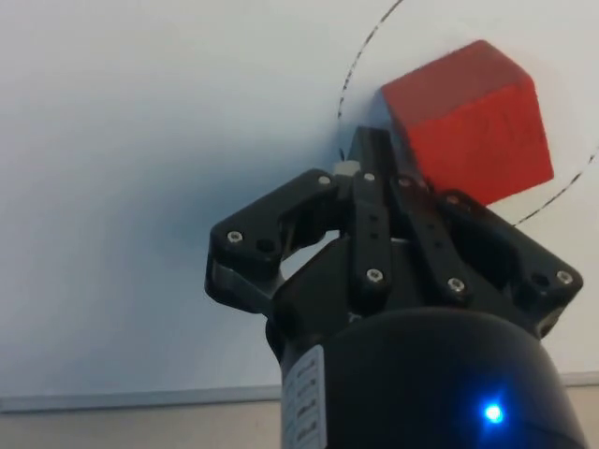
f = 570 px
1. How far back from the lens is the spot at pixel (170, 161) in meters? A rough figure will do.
Approximately 0.28 m.
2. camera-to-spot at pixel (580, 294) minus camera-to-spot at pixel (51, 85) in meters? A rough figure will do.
My estimate is 0.11 m.
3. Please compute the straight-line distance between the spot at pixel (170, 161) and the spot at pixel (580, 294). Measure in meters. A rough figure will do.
Approximately 0.26 m.
